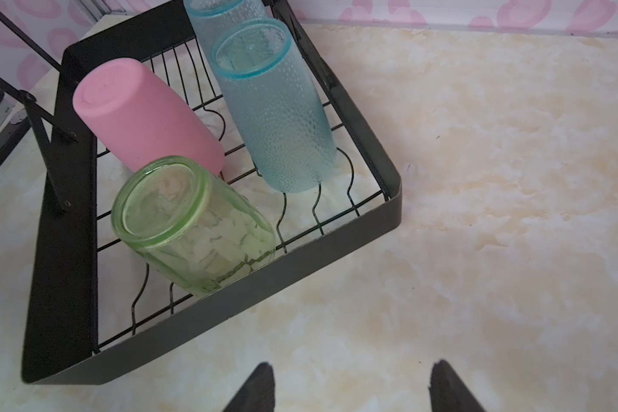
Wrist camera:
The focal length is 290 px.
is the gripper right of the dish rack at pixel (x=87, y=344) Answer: yep
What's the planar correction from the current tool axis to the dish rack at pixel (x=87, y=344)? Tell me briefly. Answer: Shift 0.213 meters to the left and 0.110 meters down.
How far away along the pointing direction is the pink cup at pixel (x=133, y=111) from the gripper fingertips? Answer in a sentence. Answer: The forward distance from the fingertips along the tool axis to the pink cup at pixel (x=133, y=111) is 0.171 meters.
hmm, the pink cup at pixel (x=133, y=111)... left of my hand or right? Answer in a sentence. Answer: With respect to the fingers, the pink cup at pixel (x=133, y=111) is located on the left.
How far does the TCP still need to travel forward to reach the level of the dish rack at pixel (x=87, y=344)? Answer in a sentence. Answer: For the fingertips to be even with the dish rack at pixel (x=87, y=344), the arm must advance 0.108 meters.
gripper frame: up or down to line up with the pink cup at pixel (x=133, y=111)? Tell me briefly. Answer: Move the gripper up.
